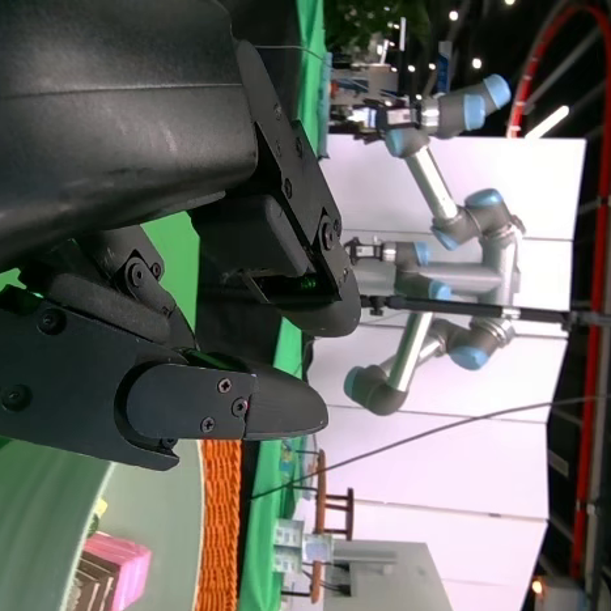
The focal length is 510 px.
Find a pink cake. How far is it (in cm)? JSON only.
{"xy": [127, 555], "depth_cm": 29.7}
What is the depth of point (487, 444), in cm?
221.5
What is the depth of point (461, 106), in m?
1.19
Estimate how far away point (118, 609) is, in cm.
28.7
